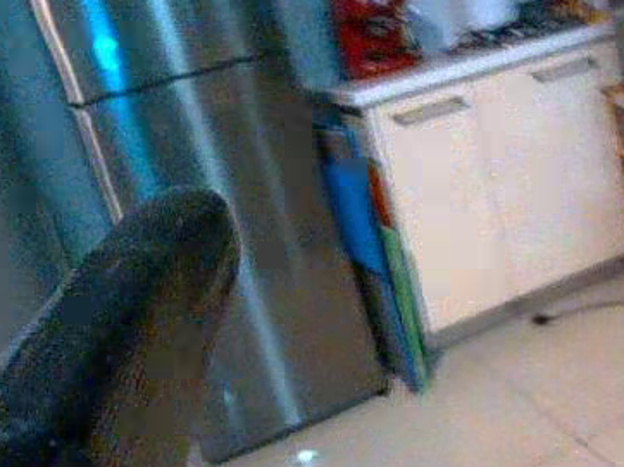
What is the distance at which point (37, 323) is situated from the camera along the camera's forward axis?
0.241ft

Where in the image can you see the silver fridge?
[171,100]

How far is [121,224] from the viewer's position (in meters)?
0.088

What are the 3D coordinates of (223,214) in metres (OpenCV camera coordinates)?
(-0.012, -0.003, 0.101)

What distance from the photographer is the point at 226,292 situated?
10.3 centimetres

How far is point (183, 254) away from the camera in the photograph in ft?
0.284

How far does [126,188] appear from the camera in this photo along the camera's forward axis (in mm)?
1364

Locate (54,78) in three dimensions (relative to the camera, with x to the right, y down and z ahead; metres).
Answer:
(-0.460, -0.281, 1.309)

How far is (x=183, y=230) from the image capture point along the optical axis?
8.9 cm

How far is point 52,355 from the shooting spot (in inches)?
2.70

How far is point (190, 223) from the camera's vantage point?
0.300 feet

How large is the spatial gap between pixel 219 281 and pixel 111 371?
3.1 centimetres
